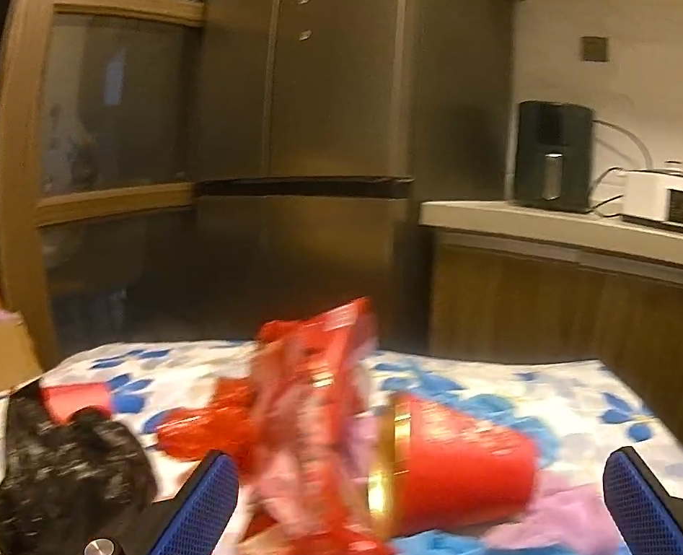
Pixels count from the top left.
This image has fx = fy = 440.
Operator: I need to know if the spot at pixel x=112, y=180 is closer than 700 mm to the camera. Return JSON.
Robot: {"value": false}
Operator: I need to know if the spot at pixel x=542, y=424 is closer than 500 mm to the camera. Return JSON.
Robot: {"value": true}
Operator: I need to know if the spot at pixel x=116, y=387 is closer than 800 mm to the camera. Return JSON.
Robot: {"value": true}
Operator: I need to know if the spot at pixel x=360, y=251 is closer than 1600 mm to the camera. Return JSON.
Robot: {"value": true}
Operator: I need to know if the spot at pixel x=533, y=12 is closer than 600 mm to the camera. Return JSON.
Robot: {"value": false}
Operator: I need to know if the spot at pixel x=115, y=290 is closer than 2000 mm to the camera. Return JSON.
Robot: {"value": true}
